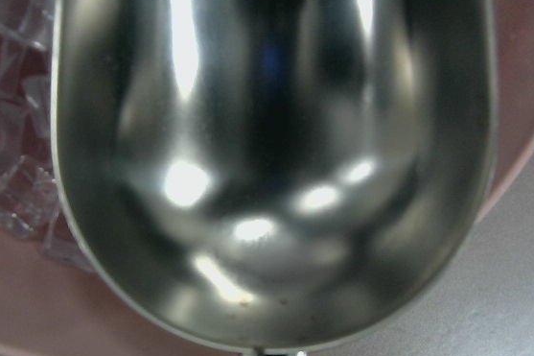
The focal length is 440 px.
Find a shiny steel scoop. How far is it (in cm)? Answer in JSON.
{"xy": [273, 158], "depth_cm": 11.9}
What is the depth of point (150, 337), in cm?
14.4
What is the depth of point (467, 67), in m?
0.101
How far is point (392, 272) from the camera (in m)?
0.110
